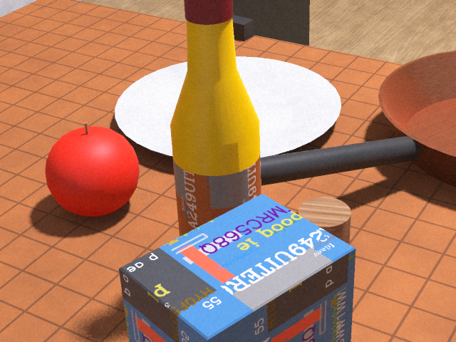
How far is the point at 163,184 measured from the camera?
752 mm

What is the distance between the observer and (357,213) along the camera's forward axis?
0.702m

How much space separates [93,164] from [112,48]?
0.383 metres

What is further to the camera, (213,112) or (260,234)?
(213,112)

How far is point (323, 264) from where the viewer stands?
0.390 metres

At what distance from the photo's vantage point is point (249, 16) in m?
2.233

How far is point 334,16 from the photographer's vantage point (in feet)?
9.514

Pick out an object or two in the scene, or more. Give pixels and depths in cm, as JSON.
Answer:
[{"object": "bottle", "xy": [213, 122], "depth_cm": 52.9}]

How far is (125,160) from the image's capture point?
2.243 ft

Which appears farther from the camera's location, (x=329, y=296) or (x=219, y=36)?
(x=219, y=36)

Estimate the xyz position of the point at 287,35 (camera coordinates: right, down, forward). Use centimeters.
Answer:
(17.6, -40.0, 246.2)

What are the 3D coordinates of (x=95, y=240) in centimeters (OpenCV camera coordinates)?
(-10.9, 5.7, 68.3)

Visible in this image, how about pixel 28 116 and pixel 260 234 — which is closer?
pixel 260 234

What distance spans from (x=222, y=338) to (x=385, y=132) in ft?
1.631

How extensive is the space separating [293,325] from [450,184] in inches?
15.08

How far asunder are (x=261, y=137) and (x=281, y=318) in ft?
1.442

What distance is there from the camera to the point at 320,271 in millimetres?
388

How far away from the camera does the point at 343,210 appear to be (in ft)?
1.993
